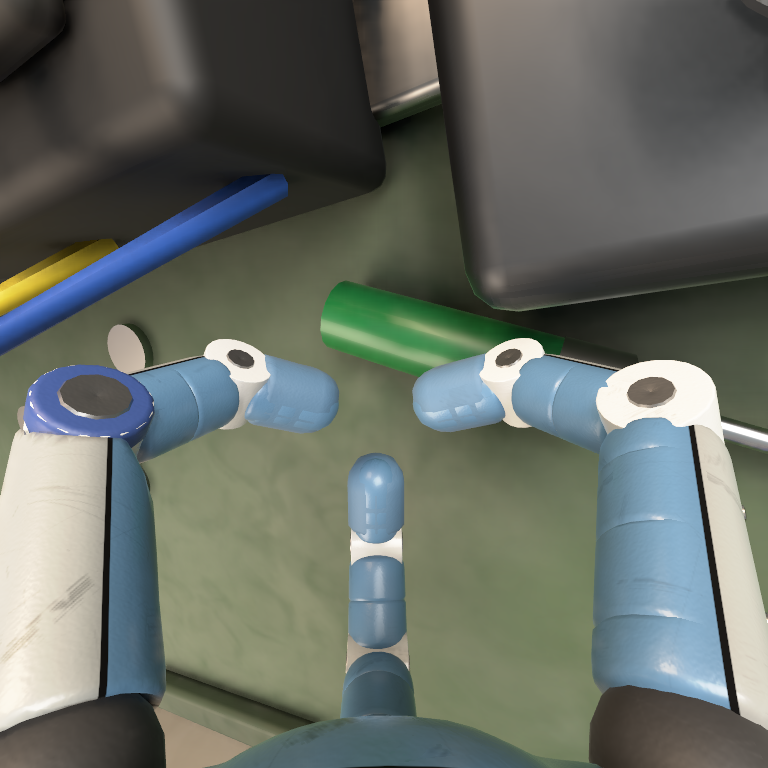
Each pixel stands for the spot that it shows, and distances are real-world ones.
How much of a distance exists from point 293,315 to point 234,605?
19.2cm

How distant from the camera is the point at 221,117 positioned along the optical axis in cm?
7.9

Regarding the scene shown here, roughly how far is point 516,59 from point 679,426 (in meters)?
0.07

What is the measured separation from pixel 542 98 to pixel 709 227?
39 millimetres

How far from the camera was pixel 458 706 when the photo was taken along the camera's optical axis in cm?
20.4

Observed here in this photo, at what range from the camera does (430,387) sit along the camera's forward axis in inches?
4.30

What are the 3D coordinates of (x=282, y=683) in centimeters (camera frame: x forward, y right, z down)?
(26.1, -6.3, 18.7)

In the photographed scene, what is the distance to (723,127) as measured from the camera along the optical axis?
0.07 meters

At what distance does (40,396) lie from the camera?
0.07m

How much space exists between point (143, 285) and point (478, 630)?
234 millimetres

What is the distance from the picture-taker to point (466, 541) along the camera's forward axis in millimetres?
177

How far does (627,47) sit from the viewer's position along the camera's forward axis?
0.07 m

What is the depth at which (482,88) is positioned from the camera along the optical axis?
0.277 feet

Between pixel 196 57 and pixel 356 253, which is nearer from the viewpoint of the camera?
pixel 196 57

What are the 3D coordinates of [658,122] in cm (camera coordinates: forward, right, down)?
(7.5, 4.9, -4.7)

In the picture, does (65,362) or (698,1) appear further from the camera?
(65,362)

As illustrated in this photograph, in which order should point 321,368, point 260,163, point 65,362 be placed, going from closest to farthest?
point 260,163 < point 321,368 < point 65,362

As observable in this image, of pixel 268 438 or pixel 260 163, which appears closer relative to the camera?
pixel 260 163

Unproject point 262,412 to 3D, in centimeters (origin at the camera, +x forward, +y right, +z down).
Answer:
(10.2, -3.0, 0.7)

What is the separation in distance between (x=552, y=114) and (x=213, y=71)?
0.209 feet

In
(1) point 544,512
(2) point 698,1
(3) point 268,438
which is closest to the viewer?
(2) point 698,1

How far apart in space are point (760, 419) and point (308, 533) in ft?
0.62

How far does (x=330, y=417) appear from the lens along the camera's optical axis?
0.368 ft
